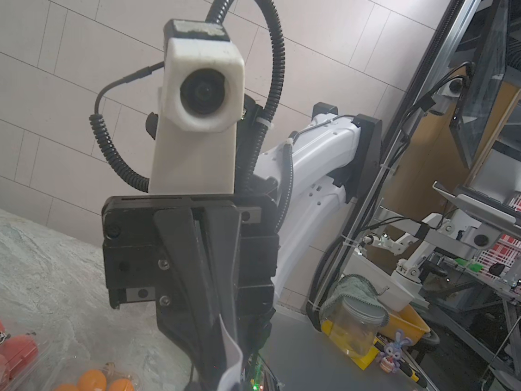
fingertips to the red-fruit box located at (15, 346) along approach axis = 183 mm
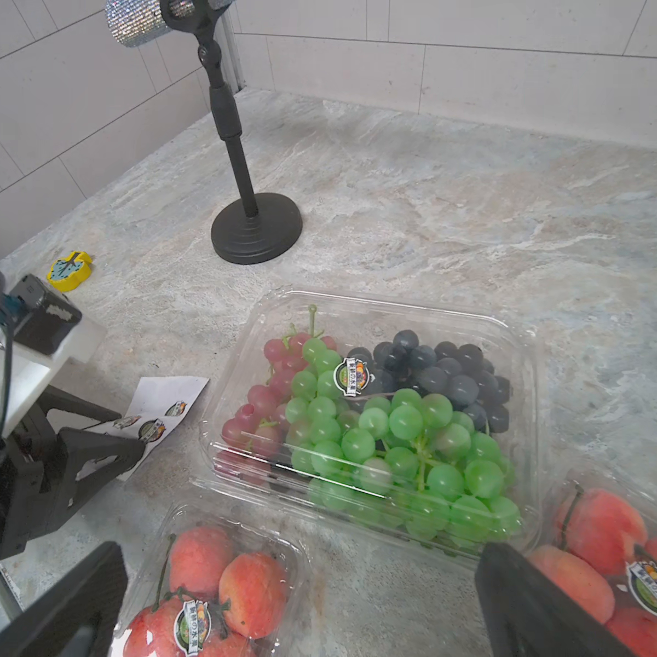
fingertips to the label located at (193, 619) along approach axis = 61 mm
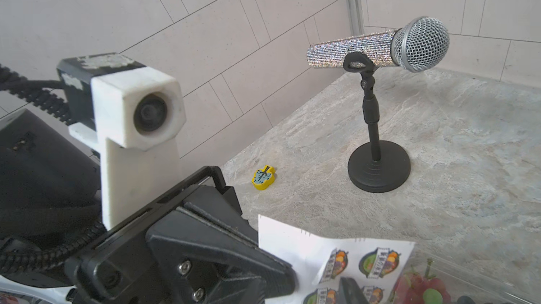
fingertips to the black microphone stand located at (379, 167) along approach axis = 327 mm
